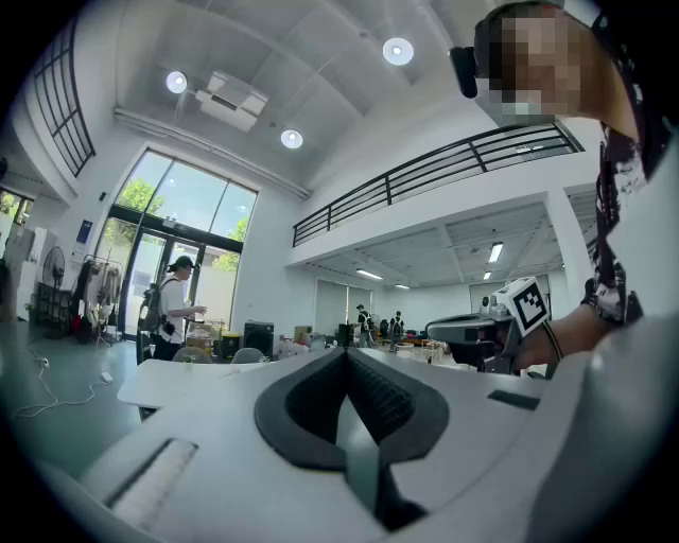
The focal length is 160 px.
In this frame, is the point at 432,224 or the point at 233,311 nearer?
the point at 432,224

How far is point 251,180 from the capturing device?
13.301 ft

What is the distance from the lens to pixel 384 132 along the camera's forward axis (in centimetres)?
311.2

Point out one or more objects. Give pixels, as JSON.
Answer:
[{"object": "table", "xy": [158, 381]}]

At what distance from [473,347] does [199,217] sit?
16.409 feet

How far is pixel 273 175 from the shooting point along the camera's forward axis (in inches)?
165.52

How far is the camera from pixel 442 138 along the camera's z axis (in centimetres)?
211.5

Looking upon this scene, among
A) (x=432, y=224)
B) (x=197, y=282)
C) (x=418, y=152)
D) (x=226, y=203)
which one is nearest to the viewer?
(x=432, y=224)

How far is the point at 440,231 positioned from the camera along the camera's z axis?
2.307 metres

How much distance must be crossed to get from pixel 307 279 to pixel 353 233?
8.826 ft

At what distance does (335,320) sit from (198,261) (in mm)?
4650

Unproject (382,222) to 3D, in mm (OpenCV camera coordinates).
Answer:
(672, -782, 2488)

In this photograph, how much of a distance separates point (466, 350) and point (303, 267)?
499.1 centimetres

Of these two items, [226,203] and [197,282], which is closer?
[197,282]

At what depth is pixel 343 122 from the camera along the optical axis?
345.0 cm

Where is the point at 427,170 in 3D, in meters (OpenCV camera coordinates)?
(1.490, -1.740, 2.315)

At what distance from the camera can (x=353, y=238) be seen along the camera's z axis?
113.01 inches

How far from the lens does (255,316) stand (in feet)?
12.338
